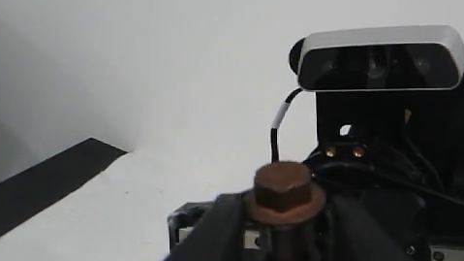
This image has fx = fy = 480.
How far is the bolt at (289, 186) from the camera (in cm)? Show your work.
Actual size ≈ 1.3 cm
Edge pixels: (254, 186), (310, 186)
Size in pixels = 310 - 254 = 56 px
Depth = focal length * actual size / size in pixels = 480 * 1.3 / 56 = 11.1 cm
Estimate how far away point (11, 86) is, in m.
0.765
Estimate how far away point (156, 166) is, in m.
0.778
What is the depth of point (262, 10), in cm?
64.1
